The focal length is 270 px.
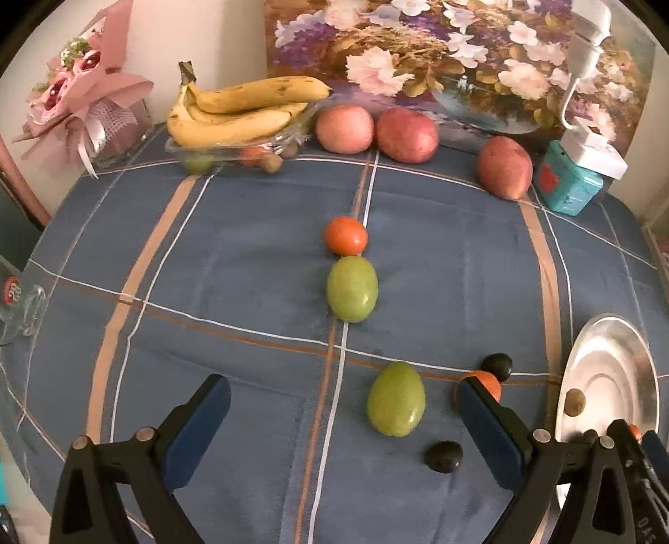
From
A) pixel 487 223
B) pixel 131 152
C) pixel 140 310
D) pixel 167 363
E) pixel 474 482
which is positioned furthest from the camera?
pixel 131 152

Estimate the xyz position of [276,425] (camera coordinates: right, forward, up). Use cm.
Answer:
(-4.3, 17.3, -11.1)

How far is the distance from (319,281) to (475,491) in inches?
8.77

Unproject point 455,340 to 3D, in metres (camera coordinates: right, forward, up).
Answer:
(0.100, 0.203, -0.055)

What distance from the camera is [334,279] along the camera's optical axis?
202 millimetres

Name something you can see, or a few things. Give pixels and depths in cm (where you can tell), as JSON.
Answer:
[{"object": "dark plum", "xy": [443, 456], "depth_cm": 14.3}, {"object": "green fruit", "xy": [396, 399], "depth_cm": 15.6}, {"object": "small orange fruit", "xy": [346, 236], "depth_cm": 22.8}, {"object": "blue checked tablecloth", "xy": [230, 269], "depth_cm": 24.2}, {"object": "steel plate", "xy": [610, 375]}]

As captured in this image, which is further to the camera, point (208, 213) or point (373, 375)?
point (208, 213)

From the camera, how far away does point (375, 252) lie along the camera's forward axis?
24.7cm

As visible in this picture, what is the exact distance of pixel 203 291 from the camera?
23.1 centimetres

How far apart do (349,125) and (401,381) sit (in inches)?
11.03

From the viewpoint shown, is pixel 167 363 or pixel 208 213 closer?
pixel 167 363

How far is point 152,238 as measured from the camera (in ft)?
0.88

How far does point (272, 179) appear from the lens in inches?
11.94

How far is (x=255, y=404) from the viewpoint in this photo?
0.594ft

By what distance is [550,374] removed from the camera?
180mm

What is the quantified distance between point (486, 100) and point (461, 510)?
0.46 metres

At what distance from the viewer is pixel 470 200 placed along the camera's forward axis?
283 mm

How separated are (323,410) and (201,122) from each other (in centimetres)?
35.7
